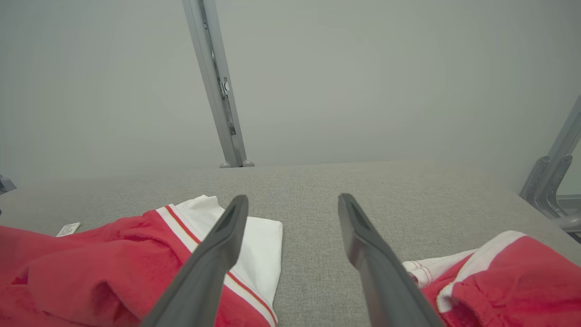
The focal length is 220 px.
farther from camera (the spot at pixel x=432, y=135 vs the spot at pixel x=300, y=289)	The spot at pixel x=432, y=135
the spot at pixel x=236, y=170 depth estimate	0.445 metres
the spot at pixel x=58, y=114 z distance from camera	0.700 metres
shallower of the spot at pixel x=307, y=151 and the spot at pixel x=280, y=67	The spot at pixel x=280, y=67
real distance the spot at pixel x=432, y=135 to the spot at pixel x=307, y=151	0.384 metres
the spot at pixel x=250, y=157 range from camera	0.763 metres
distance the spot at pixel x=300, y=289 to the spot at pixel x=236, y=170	0.290 metres
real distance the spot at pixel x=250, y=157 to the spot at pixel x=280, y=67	0.299 metres
